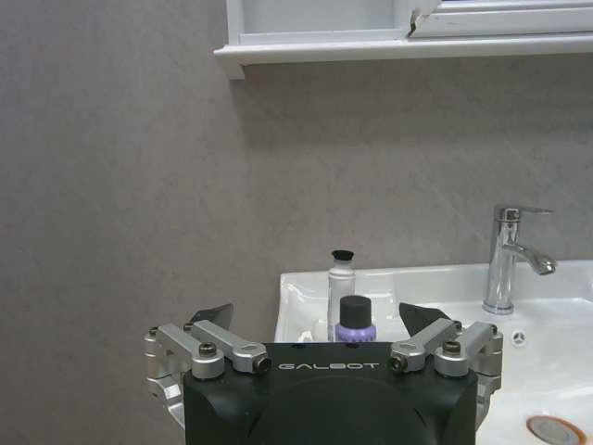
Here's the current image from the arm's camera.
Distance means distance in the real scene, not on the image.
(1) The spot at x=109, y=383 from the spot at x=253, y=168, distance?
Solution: Roughly 534 mm.
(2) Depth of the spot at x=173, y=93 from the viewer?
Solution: 663 mm.
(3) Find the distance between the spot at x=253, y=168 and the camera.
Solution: Depth: 683 mm.
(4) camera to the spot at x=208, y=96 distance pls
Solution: Roughly 664 mm.
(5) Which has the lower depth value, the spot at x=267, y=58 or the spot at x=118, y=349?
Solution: Going with the spot at x=267, y=58.
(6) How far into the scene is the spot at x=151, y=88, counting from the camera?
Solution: The spot at x=151, y=88 sits about 661 mm away.
